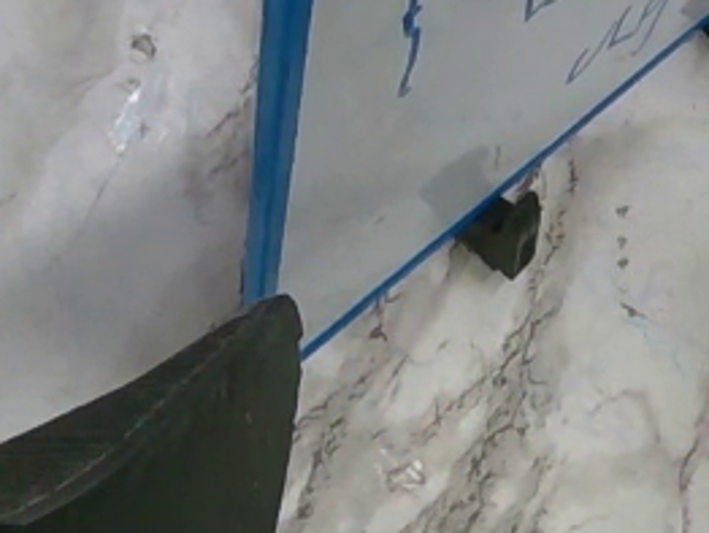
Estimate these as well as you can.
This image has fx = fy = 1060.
range to pixel (x=455, y=477) - 324 mm
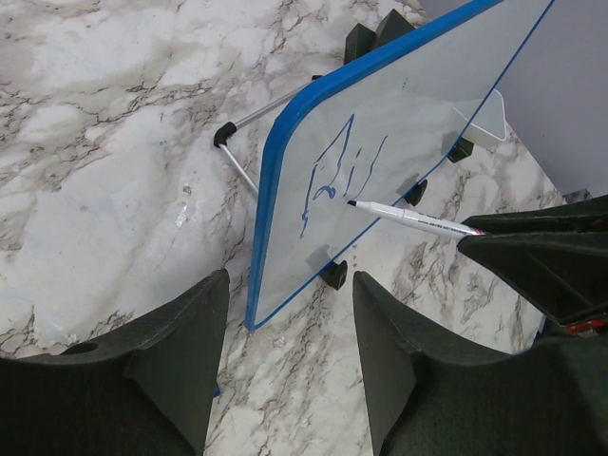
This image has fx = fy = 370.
range to pixel (x=239, y=437) - 274 mm
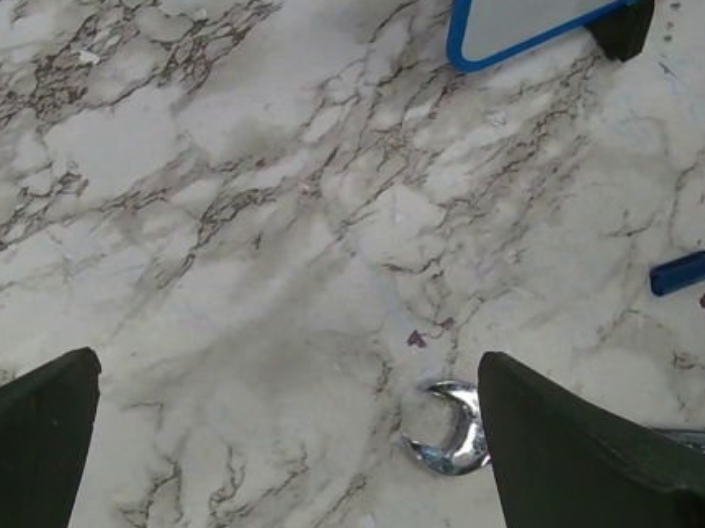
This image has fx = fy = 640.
range to pixel (x=159, y=120) - 287 mm
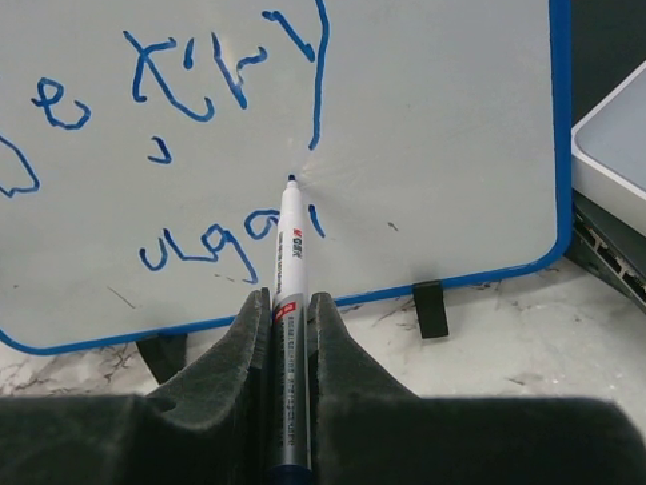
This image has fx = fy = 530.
range to pixel (x=618, y=197) - 193 mm
